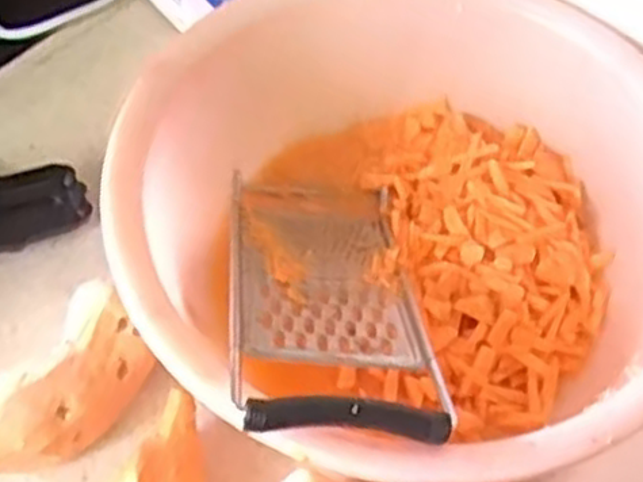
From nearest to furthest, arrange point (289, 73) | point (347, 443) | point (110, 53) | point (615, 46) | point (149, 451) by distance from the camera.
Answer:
point (347, 443)
point (149, 451)
point (615, 46)
point (289, 73)
point (110, 53)

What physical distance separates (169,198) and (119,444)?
0.16 meters

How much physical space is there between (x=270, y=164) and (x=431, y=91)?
5.38 inches

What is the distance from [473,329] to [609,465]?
121mm

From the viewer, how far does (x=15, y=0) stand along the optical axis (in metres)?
0.78

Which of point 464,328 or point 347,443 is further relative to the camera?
point 464,328

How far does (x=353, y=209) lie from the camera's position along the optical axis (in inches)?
25.75

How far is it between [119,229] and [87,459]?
0.509 ft

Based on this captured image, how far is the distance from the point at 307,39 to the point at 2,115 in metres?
0.25

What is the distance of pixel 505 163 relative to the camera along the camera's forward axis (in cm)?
64.3

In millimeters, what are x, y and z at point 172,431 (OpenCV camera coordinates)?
(-86, 110, 532)

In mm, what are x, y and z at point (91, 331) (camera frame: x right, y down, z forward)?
(-138, 54, 548)

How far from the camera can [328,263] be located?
1.903ft

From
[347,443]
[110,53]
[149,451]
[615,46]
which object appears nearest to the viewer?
[347,443]

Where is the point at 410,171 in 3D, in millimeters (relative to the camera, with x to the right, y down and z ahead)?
(66, -52, 669)

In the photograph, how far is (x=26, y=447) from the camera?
1.704ft

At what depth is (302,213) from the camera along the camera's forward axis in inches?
25.27

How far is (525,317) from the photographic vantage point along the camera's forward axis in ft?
1.91

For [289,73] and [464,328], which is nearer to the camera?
[464,328]

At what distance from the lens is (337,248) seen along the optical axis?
60.0 cm

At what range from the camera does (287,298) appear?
1.747ft

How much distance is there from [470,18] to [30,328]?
371 millimetres

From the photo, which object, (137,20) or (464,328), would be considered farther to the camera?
(137,20)
